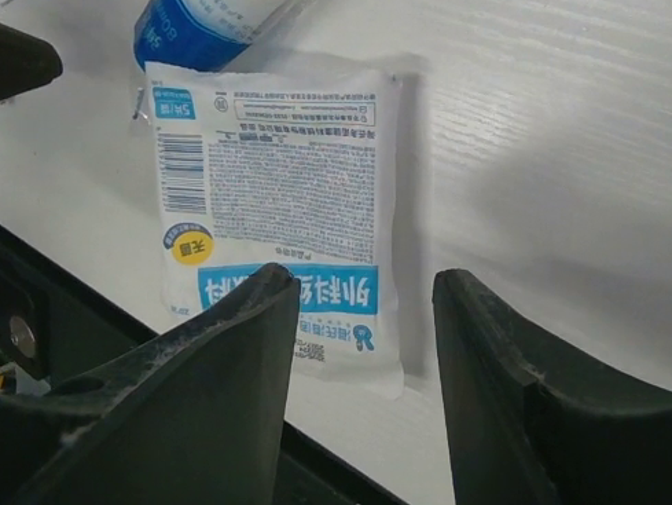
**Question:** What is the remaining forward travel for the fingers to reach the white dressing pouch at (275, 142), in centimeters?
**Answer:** 5.5

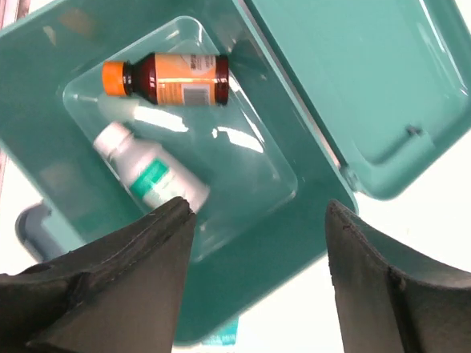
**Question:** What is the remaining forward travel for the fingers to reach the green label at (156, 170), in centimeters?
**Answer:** 9.1

